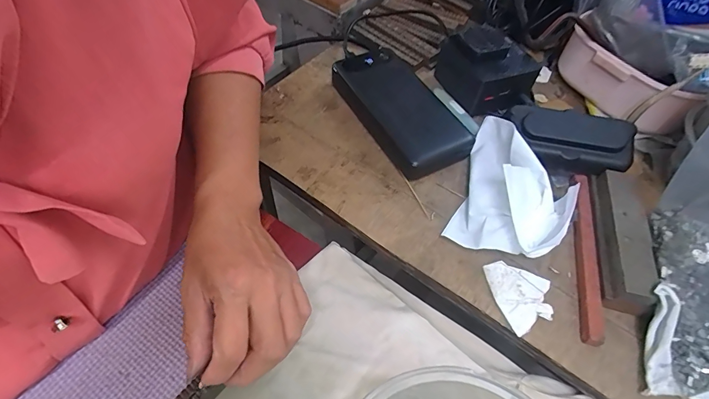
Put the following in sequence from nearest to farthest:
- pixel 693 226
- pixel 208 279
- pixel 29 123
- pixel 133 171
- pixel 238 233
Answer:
pixel 29 123 < pixel 133 171 < pixel 208 279 < pixel 238 233 < pixel 693 226

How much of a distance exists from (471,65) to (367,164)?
0.474 ft

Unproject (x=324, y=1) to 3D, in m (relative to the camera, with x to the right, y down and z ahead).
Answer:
(-0.045, -0.299, 0.573)

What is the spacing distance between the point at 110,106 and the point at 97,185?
4.0 centimetres

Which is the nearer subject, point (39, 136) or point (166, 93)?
point (39, 136)

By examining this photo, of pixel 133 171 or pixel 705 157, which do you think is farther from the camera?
pixel 705 157

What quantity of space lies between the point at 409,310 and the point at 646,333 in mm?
162

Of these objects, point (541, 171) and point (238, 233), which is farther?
point (541, 171)

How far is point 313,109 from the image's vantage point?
15.18 inches

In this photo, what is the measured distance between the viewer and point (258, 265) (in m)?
0.25

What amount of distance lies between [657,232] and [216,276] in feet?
1.07

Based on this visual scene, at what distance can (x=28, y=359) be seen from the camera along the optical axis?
0.808 feet

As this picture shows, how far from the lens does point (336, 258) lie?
0.33 m

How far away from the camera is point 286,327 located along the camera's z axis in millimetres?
247

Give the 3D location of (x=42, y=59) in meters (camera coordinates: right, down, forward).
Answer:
(-0.128, -0.057, 0.156)

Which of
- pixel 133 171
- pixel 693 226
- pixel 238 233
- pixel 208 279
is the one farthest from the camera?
pixel 693 226

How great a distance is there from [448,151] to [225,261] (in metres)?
0.20

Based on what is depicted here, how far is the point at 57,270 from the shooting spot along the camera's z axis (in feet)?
0.61

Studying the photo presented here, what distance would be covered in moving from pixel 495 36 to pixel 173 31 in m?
0.30

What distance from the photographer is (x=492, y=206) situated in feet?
1.02

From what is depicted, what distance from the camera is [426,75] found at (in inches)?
17.06

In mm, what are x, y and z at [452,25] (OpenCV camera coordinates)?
(122, -214, 470)

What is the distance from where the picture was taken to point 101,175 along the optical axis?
19.1 centimetres
